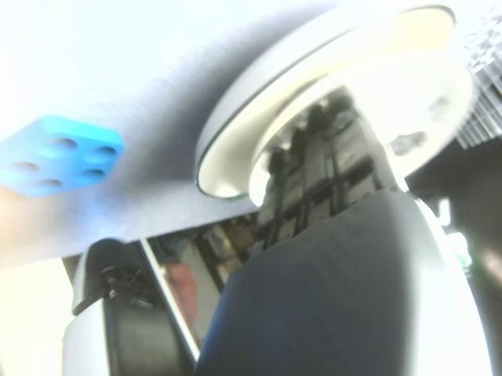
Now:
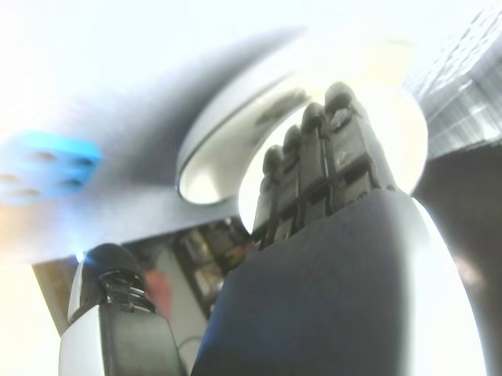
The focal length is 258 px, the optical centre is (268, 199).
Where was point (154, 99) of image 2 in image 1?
[177, 81]
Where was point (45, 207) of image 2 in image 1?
[68, 198]
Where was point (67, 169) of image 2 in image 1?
[90, 158]
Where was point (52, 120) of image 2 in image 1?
[72, 104]
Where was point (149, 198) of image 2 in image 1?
[172, 191]
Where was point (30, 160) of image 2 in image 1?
[51, 148]
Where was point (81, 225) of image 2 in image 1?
[106, 218]
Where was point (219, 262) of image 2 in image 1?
[241, 257]
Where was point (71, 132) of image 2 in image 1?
[92, 118]
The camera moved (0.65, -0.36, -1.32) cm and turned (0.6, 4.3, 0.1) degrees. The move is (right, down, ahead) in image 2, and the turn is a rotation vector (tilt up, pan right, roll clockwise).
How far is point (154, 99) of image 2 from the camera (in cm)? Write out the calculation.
Match in image 1: (177, 81)
Lens distortion: small
Without the rotation = (177, 81) rotated by (-0.6, -4.3, -0.1) degrees = (155, 81)
Parallax in y = 81 - 99 = -18 px
Pixels from centre = 81 - 199 = -118 px
Depth = (focal length * move down - pixels from centre * move ahead) / parallax = (258 * (-0.36) - (-118) * (-1.32)) / (-18) = (-92.88 - 155.76) / (-18) = -248.64 / (-18) = 13.8 cm
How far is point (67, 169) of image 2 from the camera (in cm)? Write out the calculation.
Match in image 1: (90, 158)
Lens distortion: small
Without the rotation = (90, 158) rotated by (-0.6, -4.3, -0.1) degrees = (60, 159)
Parallax in y = 159 - 169 = -10 px
Pixels from centre = 159 - 199 = -40 px
Depth = (focal length * move down - pixels from centre * move ahead) / parallax = (258 * (-0.36) - (-40) * (-1.32)) / (-10) = (-92.88 - 52.8) / (-10) = -145.68 / (-10) = 14.6 cm
